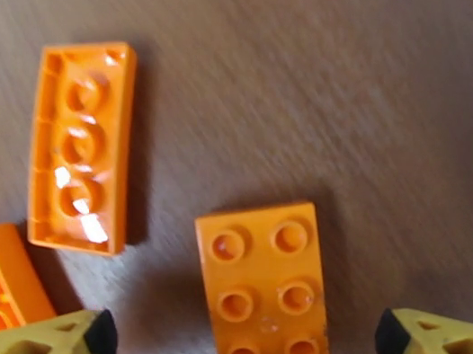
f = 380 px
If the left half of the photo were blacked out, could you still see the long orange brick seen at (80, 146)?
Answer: no
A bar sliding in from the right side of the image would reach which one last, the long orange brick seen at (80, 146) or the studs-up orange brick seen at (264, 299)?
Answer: the long orange brick
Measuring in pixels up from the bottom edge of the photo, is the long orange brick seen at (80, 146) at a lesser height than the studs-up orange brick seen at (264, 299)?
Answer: no
